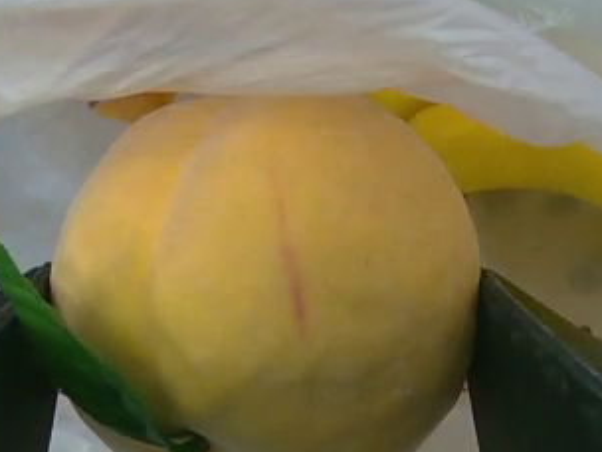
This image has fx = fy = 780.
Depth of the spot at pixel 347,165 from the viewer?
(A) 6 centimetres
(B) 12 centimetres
B
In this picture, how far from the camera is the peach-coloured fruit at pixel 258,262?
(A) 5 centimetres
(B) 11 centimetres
B
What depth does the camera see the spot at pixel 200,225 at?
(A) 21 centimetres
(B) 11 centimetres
B
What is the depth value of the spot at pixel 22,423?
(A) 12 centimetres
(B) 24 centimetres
A
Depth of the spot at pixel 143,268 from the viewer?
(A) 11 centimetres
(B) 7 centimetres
A
